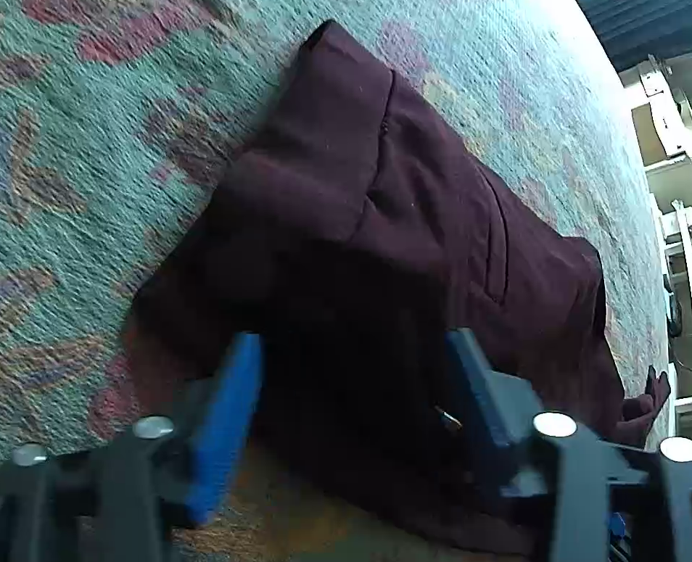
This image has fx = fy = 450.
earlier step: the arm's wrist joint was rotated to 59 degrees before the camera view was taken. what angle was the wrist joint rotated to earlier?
59 degrees

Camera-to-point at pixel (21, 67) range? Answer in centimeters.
~10.4 centimeters

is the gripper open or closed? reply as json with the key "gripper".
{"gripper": "open"}

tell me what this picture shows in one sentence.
a crumpled dark maroon garment lies on a teal floral-patterned surface in front of a gripper, with some white shelf-like furniture off to the right.

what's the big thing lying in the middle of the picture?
it's a dark maroon piece of clothing, crumpled up.

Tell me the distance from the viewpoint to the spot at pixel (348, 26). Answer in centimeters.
~22.9 centimeters

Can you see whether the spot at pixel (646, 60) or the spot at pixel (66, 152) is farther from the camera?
the spot at pixel (646, 60)

